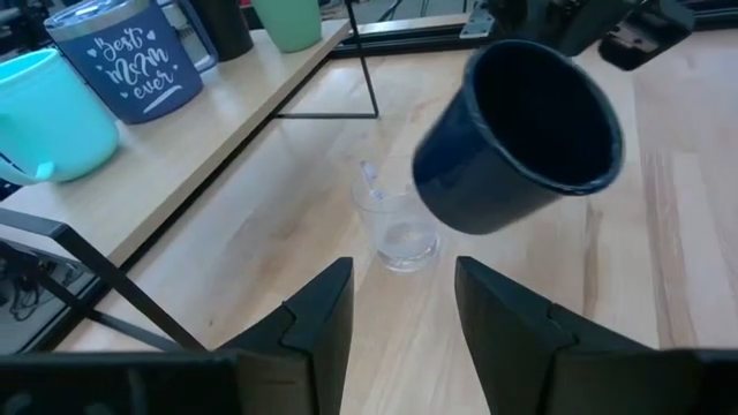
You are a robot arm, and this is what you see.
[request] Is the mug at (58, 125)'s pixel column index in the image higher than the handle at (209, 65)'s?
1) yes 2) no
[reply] 2
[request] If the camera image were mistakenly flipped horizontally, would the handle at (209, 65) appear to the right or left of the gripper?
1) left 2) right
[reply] 2
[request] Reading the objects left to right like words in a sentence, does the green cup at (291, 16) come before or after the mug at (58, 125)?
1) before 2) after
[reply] 2
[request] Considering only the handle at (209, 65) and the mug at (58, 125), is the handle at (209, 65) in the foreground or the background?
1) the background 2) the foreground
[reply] 1
